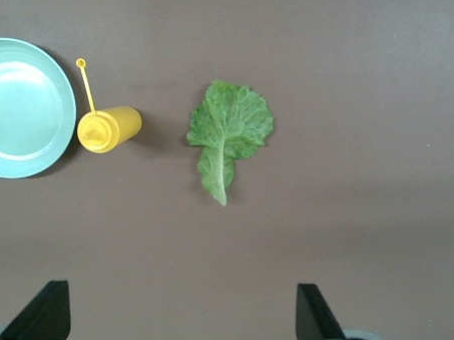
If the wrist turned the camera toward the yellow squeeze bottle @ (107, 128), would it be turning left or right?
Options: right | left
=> left
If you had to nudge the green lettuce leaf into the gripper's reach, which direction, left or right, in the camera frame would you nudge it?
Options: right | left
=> left
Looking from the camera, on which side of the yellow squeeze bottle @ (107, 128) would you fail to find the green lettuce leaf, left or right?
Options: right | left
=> left
